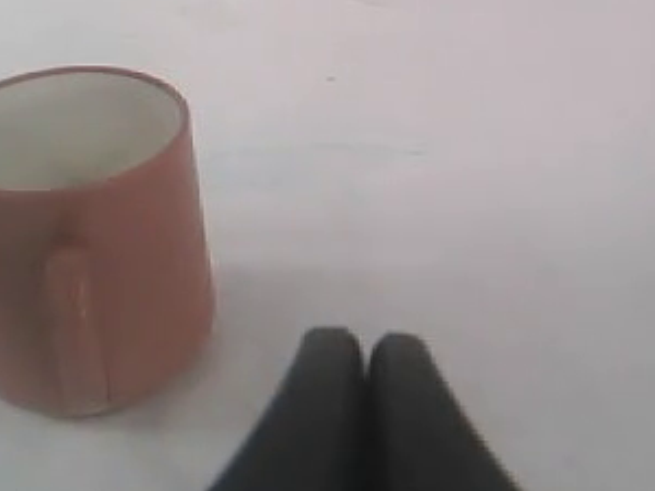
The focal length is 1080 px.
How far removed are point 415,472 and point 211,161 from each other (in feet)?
1.362

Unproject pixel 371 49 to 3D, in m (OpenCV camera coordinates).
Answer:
(0.024, -0.108, 0.587)

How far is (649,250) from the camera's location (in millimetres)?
431

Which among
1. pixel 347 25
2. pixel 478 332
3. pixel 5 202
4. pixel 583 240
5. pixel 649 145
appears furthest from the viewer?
pixel 347 25

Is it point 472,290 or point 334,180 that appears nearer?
point 472,290

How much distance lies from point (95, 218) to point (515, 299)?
6.56 inches

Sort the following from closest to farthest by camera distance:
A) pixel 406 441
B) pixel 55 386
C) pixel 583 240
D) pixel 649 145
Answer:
pixel 406 441 → pixel 55 386 → pixel 583 240 → pixel 649 145

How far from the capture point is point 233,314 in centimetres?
40.7

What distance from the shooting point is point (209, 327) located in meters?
0.387

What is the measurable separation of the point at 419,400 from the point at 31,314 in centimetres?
25.4

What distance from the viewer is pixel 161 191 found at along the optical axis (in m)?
0.336

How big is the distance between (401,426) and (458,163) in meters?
0.399

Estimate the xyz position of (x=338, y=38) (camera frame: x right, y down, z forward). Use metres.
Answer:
(0.006, -0.116, 0.598)

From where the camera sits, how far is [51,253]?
0.322 meters

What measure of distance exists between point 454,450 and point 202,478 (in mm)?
261

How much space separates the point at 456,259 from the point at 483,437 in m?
0.094

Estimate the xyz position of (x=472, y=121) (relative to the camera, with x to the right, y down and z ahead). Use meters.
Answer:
(0.070, -0.060, 0.519)

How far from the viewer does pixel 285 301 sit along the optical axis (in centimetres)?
41.2

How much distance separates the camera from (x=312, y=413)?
0.321 feet

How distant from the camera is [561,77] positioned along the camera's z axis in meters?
0.552

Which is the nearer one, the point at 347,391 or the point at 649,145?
the point at 347,391

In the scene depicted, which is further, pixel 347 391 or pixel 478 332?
pixel 478 332

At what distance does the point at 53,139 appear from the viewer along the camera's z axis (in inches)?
14.64
